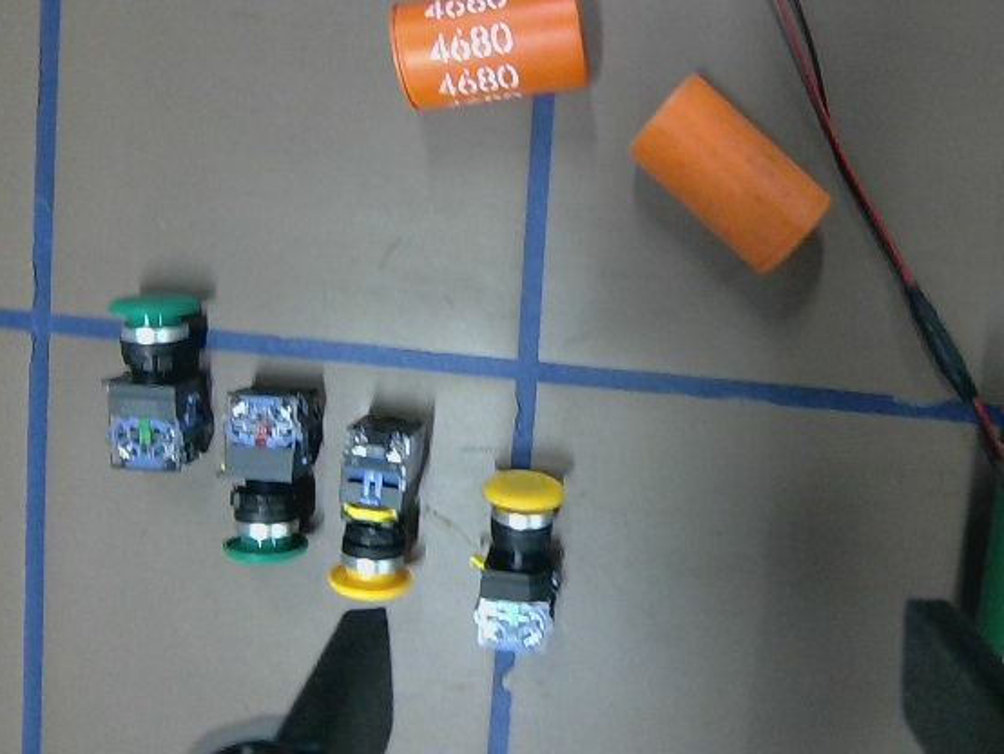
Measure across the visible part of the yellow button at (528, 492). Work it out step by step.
Physical size ≈ 3.6 cm
Edge pixels: (484, 492), (562, 492)
Apparent size = 562 - 484 = 78 px
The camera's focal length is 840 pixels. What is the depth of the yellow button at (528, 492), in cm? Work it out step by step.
Depth = focal length × physical size / apparent size = 840 × 3.6 / 78 = 38.8 cm
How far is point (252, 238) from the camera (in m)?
0.405
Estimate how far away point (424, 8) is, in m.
0.353
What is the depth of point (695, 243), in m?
0.399
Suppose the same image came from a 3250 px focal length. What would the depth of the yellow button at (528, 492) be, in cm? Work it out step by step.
Depth = focal length × physical size / apparent size = 3250 × 3.6 / 78 = 150.0 cm
